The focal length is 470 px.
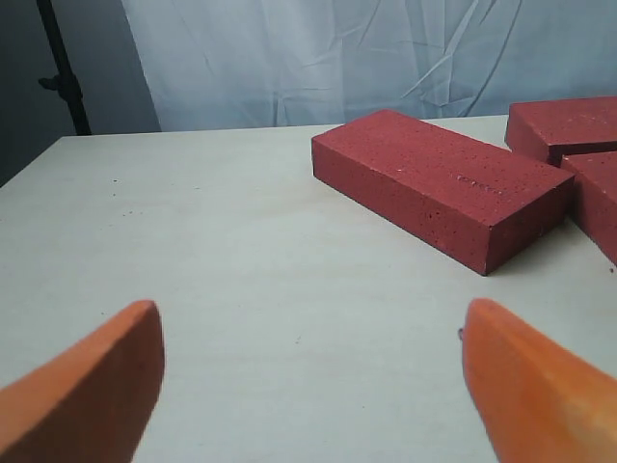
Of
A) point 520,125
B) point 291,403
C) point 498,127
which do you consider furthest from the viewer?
point 498,127

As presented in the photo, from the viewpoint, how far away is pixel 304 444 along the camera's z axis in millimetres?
292

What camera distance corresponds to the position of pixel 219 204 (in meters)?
0.55

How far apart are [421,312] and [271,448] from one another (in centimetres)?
15.5

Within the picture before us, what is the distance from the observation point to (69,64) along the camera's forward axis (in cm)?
76.6

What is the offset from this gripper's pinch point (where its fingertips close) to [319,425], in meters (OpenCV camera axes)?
(0.006, 0.104, 0.181)

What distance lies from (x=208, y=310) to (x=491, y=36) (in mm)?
580

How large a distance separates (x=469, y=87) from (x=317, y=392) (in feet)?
1.93

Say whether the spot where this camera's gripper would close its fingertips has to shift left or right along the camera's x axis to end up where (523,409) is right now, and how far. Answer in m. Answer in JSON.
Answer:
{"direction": "right", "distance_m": 0.040}

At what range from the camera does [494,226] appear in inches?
14.77

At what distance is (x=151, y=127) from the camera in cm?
90.7

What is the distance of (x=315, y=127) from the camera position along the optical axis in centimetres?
72.3

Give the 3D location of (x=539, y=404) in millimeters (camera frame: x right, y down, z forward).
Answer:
(41, 35, 85)

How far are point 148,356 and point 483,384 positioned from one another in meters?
0.08

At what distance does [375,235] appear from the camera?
46.6 centimetres

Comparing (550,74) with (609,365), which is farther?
(550,74)

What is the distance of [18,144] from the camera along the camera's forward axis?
1.03 meters

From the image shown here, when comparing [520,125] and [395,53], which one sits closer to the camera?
[520,125]

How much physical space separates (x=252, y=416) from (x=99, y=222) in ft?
1.04

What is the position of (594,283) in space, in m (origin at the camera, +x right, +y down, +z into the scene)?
(0.235, 0.060, 0.391)

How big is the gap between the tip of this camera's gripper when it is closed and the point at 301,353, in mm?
243

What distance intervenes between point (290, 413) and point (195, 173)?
15.01 inches

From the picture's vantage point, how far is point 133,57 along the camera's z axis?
2.719ft

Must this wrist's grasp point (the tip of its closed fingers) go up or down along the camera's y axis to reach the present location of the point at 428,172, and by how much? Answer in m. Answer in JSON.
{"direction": "up", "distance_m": 0.068}

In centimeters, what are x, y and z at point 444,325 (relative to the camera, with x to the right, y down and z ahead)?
(10.5, 8.8, 36.3)

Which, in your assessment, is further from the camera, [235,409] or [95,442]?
[235,409]

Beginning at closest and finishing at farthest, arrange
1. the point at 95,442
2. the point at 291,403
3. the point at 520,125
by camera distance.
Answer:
the point at 95,442 → the point at 291,403 → the point at 520,125
